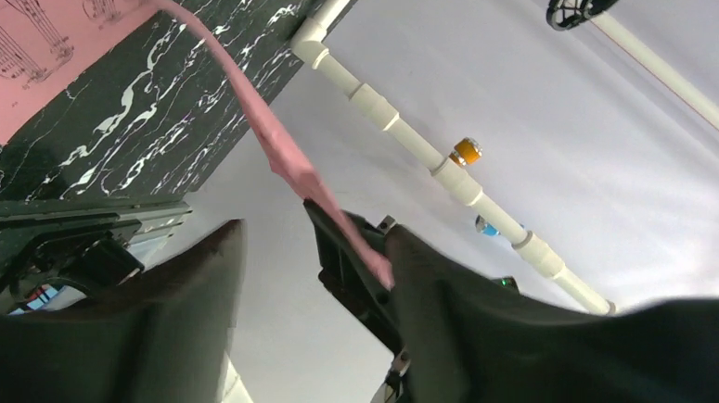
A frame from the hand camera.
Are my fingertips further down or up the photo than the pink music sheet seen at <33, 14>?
down
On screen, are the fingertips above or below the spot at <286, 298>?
above
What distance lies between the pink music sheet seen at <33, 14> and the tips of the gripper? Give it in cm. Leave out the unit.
17.7
